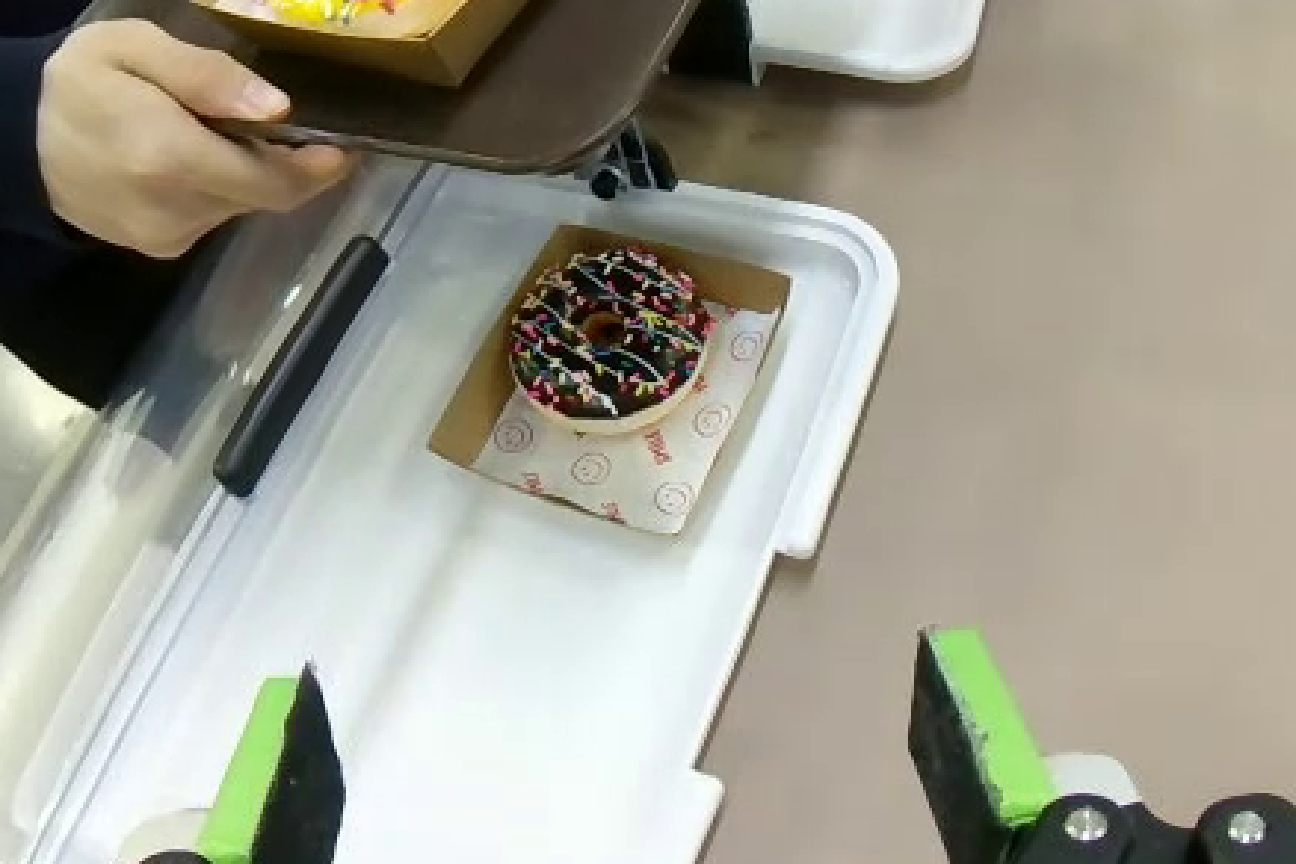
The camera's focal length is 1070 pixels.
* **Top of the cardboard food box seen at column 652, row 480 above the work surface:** 3.1 cm.
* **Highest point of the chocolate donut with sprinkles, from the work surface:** 4.4 cm.
